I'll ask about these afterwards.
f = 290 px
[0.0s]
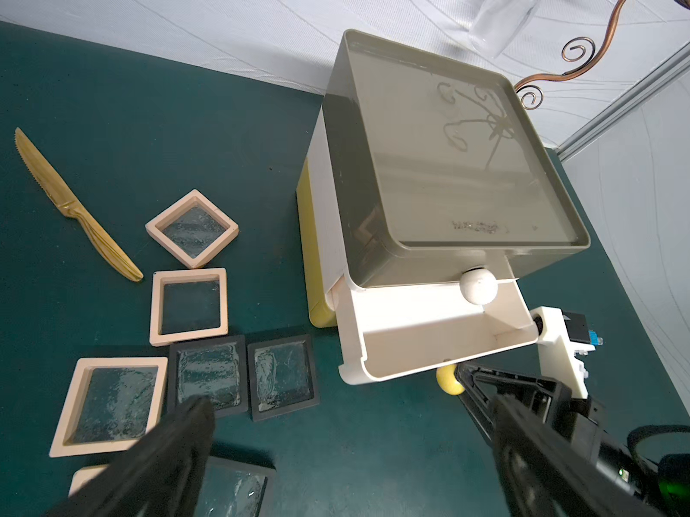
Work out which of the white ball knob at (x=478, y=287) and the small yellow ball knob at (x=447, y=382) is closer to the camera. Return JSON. {"estimate": "white ball knob"}
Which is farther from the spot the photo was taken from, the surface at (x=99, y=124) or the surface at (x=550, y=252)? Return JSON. {"estimate": "surface at (x=99, y=124)"}
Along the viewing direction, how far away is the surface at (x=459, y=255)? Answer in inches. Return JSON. {"estimate_in": 8.1}
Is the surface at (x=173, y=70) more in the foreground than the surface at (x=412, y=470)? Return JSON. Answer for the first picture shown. {"estimate": false}
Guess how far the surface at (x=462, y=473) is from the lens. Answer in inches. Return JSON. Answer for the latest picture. {"estimate_in": 13.4}
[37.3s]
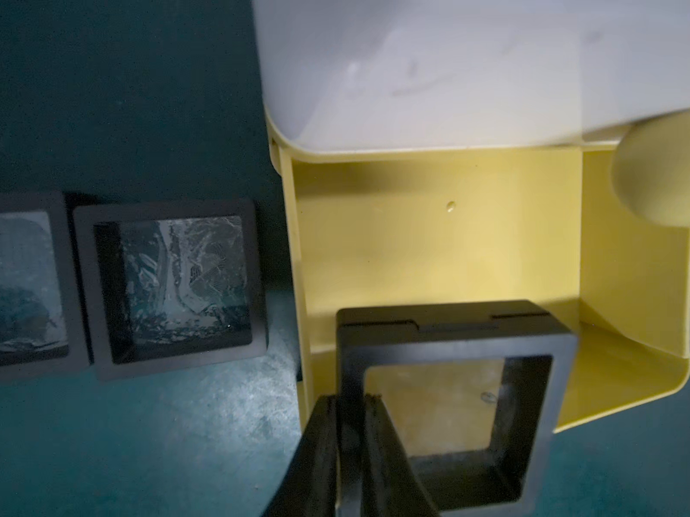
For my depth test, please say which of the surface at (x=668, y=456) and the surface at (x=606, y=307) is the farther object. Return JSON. {"estimate": "surface at (x=668, y=456)"}
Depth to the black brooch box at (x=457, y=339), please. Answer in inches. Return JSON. {"estimate_in": 3.1}
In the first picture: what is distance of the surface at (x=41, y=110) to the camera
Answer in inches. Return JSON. {"estimate_in": 13.9}
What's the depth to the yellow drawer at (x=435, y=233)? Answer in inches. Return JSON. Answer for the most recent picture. {"estimate_in": 6.5}
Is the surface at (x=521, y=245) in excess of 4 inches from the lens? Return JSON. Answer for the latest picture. {"estimate": true}
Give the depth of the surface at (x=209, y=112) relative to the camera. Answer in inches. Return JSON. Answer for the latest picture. {"estimate_in": 5.4}
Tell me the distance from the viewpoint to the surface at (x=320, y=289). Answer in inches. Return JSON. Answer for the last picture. {"estimate_in": 6.1}
